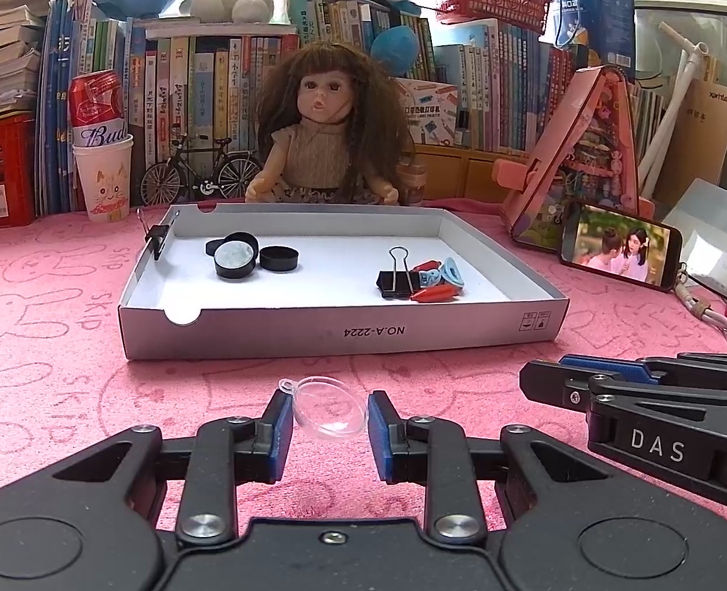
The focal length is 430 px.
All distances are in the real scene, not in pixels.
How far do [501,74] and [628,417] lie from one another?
2.182 ft

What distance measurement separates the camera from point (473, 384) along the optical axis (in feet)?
0.821

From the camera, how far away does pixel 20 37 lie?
0.326 metres

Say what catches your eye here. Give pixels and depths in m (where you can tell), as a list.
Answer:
- clear plastic half-shell (331, 409)
- pink triangular box (580, 157): 0.464 m
- white cardboard tray (337, 331): 0.247 m
- phone (621, 250): 0.452 m
- black binder clip (397, 279): 0.343 m
- doll (331, 134): 0.483 m

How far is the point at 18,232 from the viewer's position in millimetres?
403

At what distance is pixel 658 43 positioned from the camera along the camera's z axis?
0.709m

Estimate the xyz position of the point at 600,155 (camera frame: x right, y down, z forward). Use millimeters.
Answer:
(297, -173, 461)

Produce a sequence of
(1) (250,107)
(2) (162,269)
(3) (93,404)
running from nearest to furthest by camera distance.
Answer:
(3) (93,404)
(2) (162,269)
(1) (250,107)

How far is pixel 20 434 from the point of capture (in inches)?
6.09

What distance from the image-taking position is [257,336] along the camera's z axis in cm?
23.6

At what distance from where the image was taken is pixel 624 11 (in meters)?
0.590

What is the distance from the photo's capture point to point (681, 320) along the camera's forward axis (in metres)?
0.370

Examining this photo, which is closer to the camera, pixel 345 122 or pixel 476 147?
pixel 345 122

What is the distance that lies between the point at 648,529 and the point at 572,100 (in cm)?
54.7

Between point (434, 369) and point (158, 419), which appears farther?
point (434, 369)

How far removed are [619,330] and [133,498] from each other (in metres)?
0.378

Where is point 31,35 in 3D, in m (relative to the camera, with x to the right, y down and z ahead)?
(-0.414, -0.335, 0.350)

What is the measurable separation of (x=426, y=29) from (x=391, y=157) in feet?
0.921
